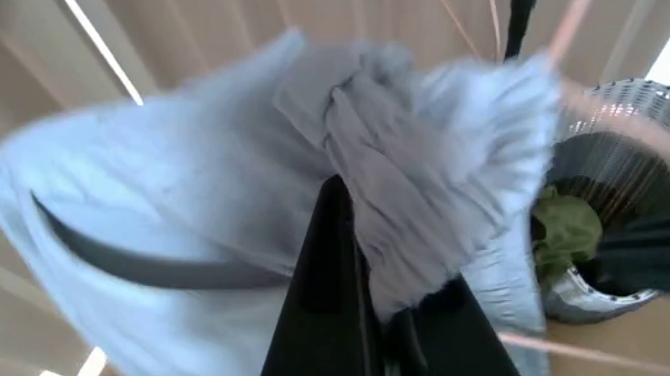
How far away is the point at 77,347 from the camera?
3.790ft

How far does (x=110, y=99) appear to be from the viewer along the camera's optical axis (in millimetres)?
671

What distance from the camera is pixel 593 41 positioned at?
3.644 ft

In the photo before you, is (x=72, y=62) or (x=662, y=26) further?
(x=662, y=26)

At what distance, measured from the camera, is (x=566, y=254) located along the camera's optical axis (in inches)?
29.41

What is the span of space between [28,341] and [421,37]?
1.197 meters

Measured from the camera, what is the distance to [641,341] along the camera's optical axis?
3.212 feet

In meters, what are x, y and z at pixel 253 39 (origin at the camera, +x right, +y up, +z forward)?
(-0.133, 0.241, 0.691)

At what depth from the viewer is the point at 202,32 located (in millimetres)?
672

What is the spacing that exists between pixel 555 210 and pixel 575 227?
4.2cm

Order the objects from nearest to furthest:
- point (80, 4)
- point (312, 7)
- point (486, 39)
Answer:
point (80, 4) < point (312, 7) < point (486, 39)

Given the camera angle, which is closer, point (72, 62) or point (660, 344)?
point (72, 62)

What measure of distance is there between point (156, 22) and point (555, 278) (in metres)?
0.810

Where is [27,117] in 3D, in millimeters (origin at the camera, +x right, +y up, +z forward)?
(-482, 110, 657)

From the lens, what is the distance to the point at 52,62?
0.616 m

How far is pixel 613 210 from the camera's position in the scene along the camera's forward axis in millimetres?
1084

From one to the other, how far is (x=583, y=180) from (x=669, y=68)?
1.447 ft

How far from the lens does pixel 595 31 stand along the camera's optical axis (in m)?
1.086

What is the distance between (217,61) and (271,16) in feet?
0.384

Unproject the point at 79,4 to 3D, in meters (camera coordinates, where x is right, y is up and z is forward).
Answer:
(-0.329, 0.236, 0.545)

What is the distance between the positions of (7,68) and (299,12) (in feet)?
1.460

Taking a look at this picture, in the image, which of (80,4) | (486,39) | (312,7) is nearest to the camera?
(80,4)
